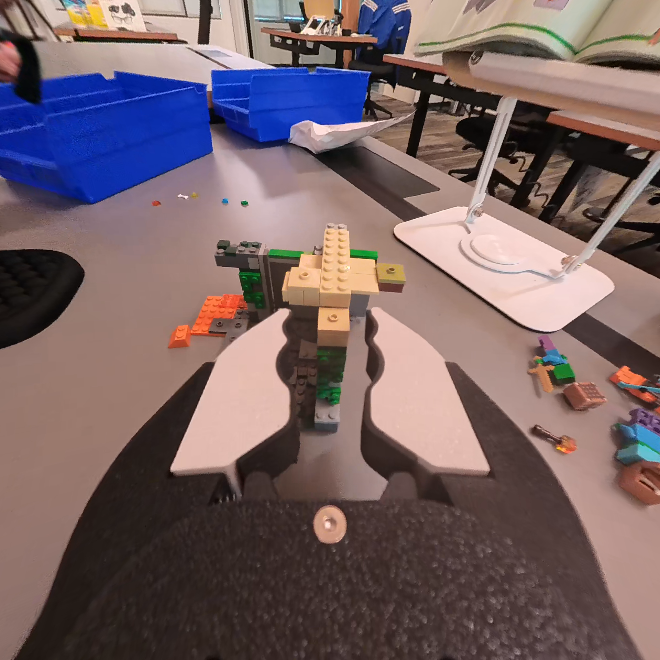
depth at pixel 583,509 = 17 cm
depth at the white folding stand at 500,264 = 32 cm
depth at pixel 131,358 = 22 cm
